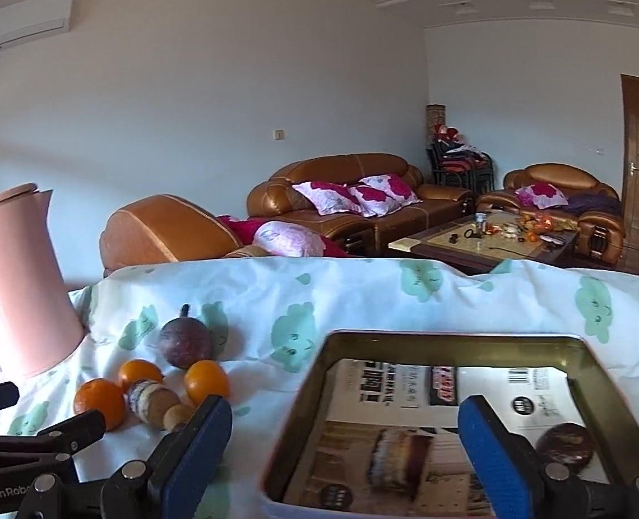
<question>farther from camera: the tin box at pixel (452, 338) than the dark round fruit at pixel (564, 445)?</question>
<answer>Yes.</answer>
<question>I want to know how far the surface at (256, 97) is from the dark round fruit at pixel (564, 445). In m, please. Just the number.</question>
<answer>2.973</answer>
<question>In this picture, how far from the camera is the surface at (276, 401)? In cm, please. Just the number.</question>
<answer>24.3</answer>
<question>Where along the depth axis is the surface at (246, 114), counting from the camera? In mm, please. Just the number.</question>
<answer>2608</answer>
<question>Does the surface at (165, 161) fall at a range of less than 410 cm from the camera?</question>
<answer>Yes.</answer>
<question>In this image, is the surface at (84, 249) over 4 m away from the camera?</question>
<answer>No.</answer>
